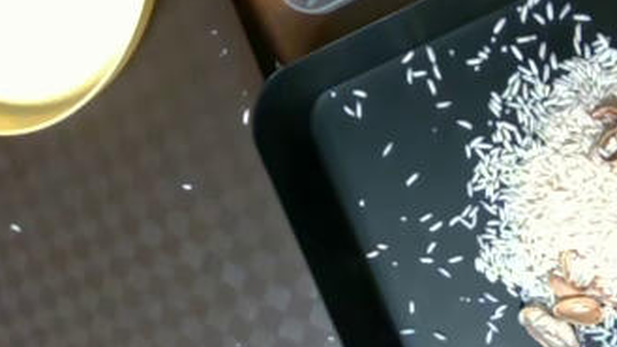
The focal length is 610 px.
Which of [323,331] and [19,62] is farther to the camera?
[19,62]

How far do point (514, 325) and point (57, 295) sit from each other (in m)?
0.25

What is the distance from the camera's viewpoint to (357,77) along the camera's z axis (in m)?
0.27

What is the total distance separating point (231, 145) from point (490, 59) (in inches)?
4.96

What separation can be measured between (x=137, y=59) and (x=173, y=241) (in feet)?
0.30

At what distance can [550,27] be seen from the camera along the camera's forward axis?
24.0 cm

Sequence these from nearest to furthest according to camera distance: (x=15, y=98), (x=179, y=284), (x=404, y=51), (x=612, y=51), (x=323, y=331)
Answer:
(x=612, y=51), (x=404, y=51), (x=323, y=331), (x=179, y=284), (x=15, y=98)

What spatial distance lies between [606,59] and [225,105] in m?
0.17

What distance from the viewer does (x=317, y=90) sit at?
27.0 cm

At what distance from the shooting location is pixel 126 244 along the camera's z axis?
32.6cm

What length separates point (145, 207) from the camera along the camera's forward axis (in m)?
0.32

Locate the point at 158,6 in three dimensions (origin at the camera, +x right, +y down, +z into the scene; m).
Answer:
(-0.070, -0.079, 0.302)

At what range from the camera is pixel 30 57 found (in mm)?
331

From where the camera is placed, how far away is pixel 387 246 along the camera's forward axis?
0.903 feet

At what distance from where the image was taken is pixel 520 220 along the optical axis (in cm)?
25.1

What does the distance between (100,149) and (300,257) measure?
0.12m

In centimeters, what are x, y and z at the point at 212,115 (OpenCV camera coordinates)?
(-4.5, -2.7, 29.9)

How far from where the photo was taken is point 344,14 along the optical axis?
0.27m

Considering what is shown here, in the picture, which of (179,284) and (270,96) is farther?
(179,284)

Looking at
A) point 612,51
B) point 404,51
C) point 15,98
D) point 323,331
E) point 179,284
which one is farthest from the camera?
point 15,98

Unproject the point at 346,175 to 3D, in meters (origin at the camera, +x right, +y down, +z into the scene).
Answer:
(0.018, 0.001, 0.278)

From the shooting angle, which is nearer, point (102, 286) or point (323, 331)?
point (323, 331)

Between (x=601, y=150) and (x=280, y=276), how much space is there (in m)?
0.16
